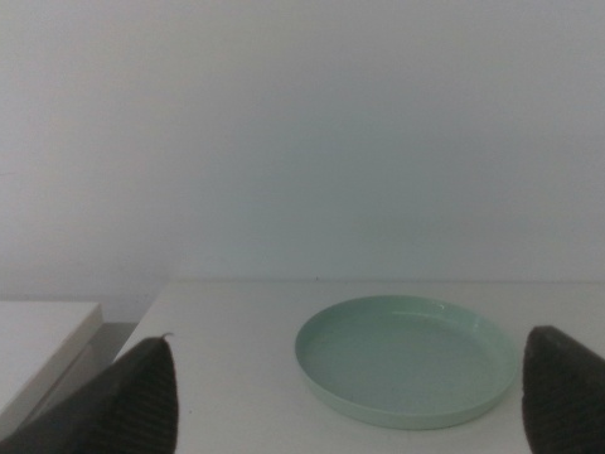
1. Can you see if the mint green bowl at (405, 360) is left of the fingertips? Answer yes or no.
No
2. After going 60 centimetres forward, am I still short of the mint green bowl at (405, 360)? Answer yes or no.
No
